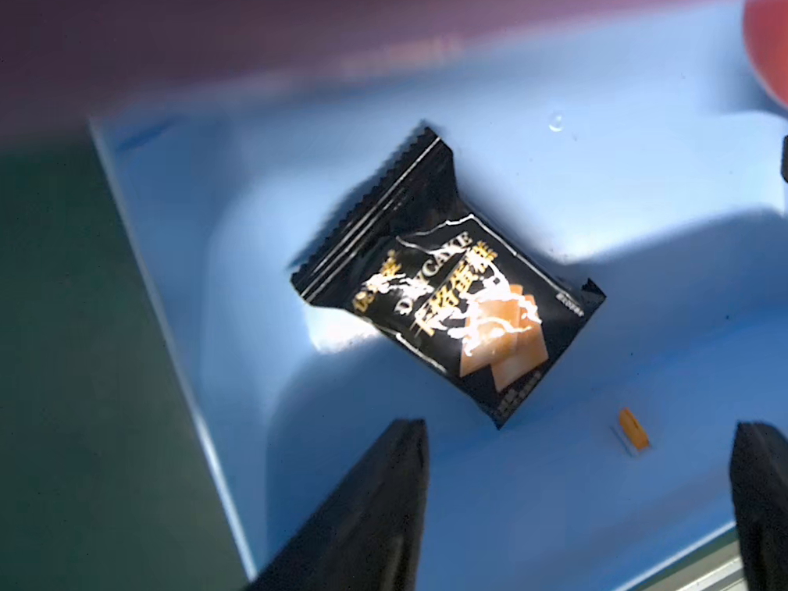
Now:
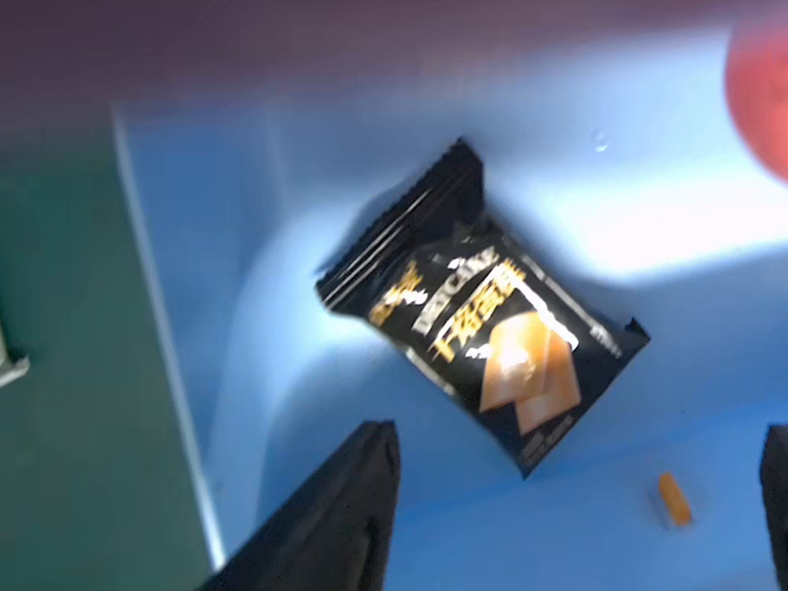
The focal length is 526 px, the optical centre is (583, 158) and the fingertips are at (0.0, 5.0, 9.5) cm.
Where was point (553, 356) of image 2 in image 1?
[523, 321]
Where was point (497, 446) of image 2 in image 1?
[476, 405]
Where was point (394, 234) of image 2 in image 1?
[369, 224]
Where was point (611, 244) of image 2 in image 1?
[572, 219]
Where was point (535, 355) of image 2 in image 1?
[507, 322]
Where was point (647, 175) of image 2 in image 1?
[600, 143]
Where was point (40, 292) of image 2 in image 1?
out of view
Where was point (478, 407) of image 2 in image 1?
[458, 374]
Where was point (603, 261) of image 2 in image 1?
[564, 235]
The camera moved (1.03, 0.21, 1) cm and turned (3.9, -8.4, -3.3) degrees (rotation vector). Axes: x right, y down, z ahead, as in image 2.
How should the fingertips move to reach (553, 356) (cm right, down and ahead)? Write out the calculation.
Same point in image 1: (523, 321)
Lens distortion: small
With the camera's turn undone = (523, 321) rotated by (-3.9, 8.4, 3.3) degrees = (589, 358)
Disparity in x = 589 - 553 = 36 px
Pixels from centre = 589 - 583 = 6 px
Depth = (focal length * move right - pixels from centre * move ahead) / disparity = (526 * 1.03 - 6 * 1) / 36 = (541.78 - 6) / 36 = 535.78 / 36 = 14.9 cm
Right of the camera ≈ -0.8 cm
Down from the camera ≈ 5.2 cm
Offset = (right, down, depth) - fingertips = (-0.8, 5.2, 14.9) - (0.0, 5.0, 9.5) = (-0.8, 0.2, 5.4) cm
Between the fingers? no
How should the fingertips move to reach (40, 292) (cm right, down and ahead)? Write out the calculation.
Same point in image 1: out of view, so can't triangulate
Estimated depth ≈ 19.2 cm
Right of the camera ≈ -19.9 cm
Down from the camera ≈ 4.6 cm
Offset = (right, down, depth) - fingertips = (-19.9, 4.6, 19.2) - (0.0, 5.0, 9.5) = (-19.9, -0.4, 9.7) cm
Between the fingers? no
